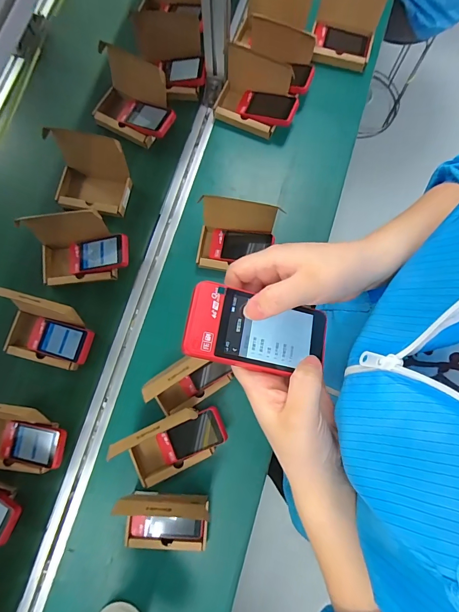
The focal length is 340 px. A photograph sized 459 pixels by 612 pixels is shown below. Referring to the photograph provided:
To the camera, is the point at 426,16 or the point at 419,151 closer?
the point at 426,16

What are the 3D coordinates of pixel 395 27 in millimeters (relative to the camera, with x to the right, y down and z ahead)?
(540, -910, 1116)

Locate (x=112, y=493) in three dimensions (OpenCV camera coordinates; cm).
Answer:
(-21.3, 33.9, 62.1)

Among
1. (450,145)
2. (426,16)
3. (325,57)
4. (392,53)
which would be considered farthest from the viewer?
(450,145)

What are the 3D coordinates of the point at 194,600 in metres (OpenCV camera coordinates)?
(-0.061, 0.510, 0.593)

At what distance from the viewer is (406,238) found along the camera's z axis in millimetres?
295

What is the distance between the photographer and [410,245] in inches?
11.27

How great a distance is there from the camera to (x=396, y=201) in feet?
7.89

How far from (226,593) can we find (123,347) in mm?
481

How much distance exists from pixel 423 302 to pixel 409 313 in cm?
1.3

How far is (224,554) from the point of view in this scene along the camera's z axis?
637mm

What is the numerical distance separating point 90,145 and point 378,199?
2208 millimetres

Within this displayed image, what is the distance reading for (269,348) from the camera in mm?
283

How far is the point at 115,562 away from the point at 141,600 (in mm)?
74

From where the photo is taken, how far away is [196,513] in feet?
1.62

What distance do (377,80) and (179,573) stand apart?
6.884 ft

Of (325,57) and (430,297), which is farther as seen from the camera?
(325,57)

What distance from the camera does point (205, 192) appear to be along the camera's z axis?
73.8 centimetres

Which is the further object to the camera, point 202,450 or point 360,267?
point 202,450

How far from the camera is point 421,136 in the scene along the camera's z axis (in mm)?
2113

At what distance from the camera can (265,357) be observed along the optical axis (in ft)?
0.92

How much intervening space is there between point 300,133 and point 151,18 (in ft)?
1.39

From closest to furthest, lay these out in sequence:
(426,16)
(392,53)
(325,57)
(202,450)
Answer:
(202,450), (325,57), (426,16), (392,53)
